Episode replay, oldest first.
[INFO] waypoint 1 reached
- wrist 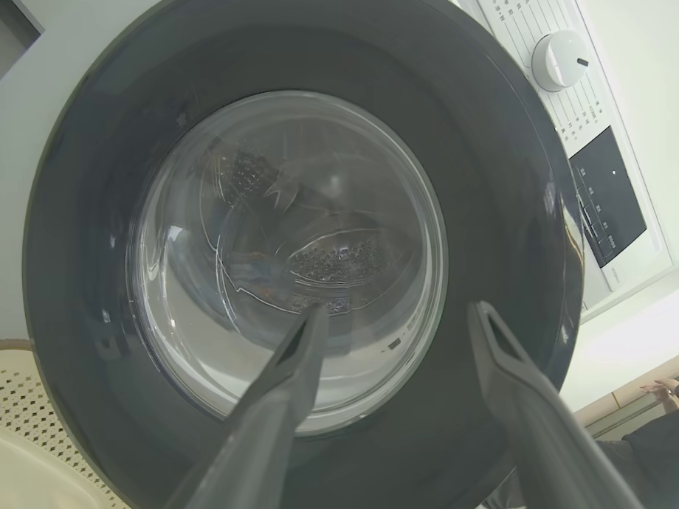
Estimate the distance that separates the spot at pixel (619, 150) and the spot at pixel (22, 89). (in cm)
Roughly 58.4 cm in a straight line.
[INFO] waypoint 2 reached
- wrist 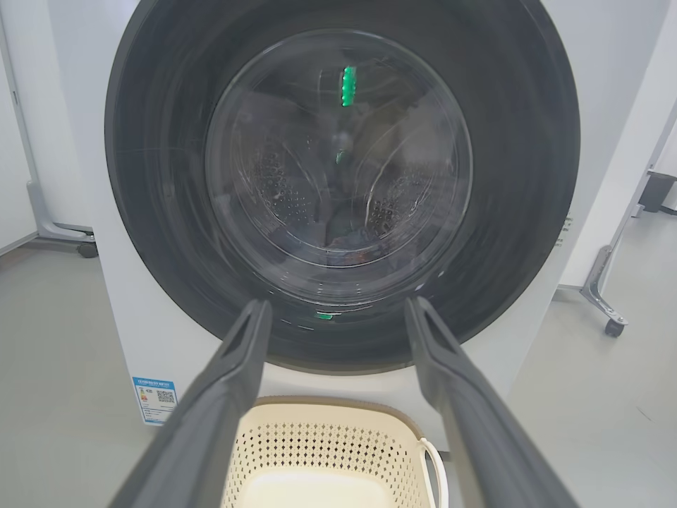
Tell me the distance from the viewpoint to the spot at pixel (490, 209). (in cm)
I'd say 35.3 cm.
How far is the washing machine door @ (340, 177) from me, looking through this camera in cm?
Around 38.5 cm.
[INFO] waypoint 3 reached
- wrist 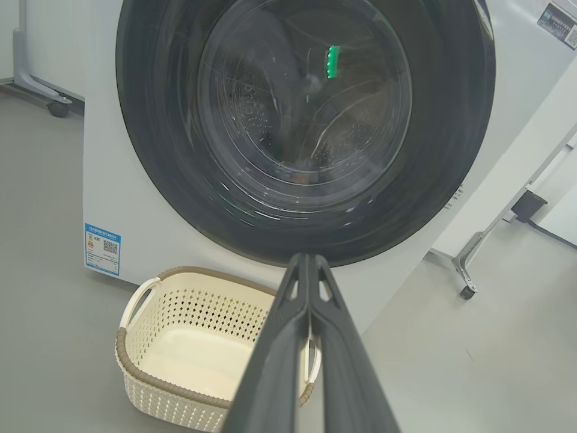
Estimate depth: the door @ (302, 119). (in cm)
40.6 cm.
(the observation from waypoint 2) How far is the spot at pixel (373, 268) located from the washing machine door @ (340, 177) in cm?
Around 11.3 cm, point to point.
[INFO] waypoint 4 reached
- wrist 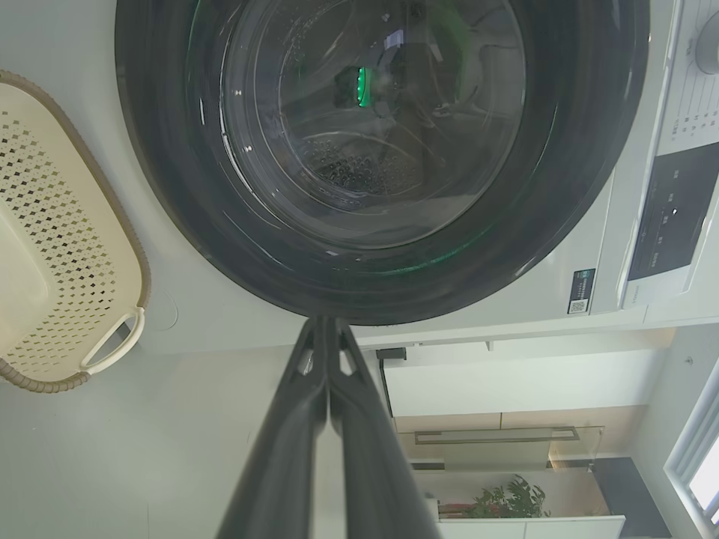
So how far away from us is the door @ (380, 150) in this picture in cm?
That's 38.6 cm.
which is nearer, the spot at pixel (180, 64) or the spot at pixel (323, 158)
That would be the spot at pixel (180, 64).
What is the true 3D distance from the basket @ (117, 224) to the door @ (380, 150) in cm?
~29.2 cm
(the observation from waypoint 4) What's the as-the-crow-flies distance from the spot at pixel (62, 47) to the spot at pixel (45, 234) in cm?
19.0 cm or so.
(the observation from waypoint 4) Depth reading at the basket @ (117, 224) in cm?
It's 36.5 cm away.
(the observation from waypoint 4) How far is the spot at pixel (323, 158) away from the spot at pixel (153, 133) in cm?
Around 16.6 cm, point to point.
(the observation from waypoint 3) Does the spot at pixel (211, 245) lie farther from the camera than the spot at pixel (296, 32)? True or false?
True
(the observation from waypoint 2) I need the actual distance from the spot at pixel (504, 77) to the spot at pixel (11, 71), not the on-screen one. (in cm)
The distance is about 105.9 cm.
